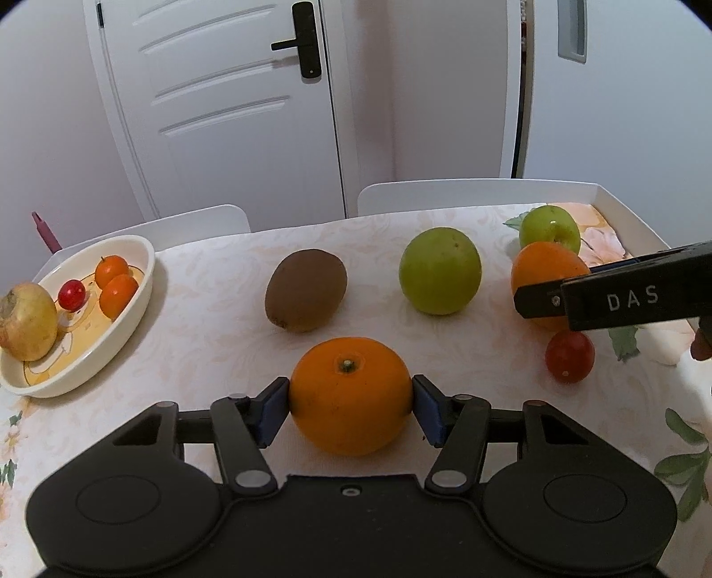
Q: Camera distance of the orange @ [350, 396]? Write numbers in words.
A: One hundred twenty-three millimetres
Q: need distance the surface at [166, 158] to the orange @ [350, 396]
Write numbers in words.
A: One thousand two hundred sixty-one millimetres
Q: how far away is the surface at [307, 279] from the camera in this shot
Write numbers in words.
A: Two hundred three millimetres
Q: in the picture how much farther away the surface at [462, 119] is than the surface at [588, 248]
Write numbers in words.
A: One hundred seventy-one millimetres
